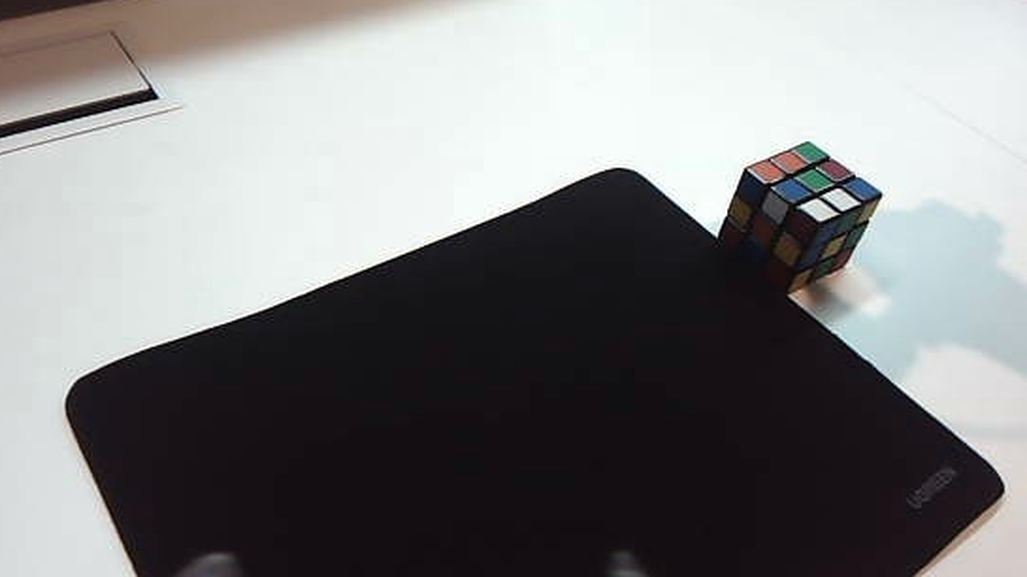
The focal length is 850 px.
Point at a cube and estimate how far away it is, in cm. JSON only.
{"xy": [799, 210], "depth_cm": 47.3}
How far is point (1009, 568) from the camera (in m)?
0.39
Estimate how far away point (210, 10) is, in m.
0.66
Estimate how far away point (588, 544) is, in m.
0.37
